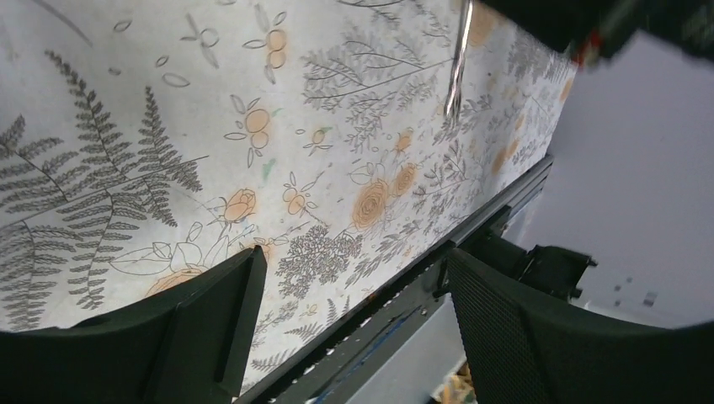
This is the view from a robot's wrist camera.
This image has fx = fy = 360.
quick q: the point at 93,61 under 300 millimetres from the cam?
yes
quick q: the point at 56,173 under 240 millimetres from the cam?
yes
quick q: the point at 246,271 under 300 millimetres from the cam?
yes
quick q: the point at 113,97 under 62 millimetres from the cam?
no
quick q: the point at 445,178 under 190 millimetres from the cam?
no
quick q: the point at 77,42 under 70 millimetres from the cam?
no
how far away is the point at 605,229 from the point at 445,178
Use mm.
526 millimetres
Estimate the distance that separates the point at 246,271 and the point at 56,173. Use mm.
71 millimetres
